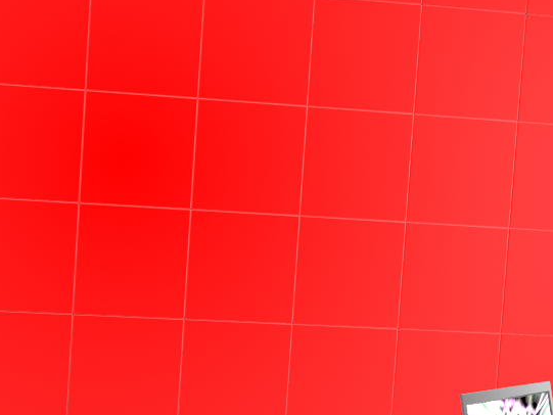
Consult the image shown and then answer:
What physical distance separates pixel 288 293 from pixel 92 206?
98 cm

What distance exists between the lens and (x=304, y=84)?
13.5 feet

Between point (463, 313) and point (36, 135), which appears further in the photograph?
point (463, 313)

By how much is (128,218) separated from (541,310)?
2.00m

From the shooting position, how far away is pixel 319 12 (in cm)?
412

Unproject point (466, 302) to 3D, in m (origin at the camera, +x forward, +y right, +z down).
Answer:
(4.31, 0.89, 0.44)

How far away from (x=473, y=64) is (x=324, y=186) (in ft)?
2.94

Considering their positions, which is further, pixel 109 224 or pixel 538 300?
pixel 538 300

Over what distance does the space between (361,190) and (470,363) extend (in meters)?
0.98

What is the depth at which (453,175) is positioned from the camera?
427cm

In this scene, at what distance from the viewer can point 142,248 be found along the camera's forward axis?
404 centimetres

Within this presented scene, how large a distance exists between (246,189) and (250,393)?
935mm

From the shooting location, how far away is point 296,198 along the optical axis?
4.15 m

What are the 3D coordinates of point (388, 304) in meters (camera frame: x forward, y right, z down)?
(4.25, 0.52, 0.45)

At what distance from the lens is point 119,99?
13.1 ft

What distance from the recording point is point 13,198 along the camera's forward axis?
3935mm

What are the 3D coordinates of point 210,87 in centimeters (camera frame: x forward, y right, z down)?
(406, -30, -54)

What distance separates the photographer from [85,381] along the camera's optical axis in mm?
4031

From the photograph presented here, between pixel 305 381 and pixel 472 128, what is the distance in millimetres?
1409

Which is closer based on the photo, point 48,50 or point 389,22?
point 48,50

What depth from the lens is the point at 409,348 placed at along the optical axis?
4.28m
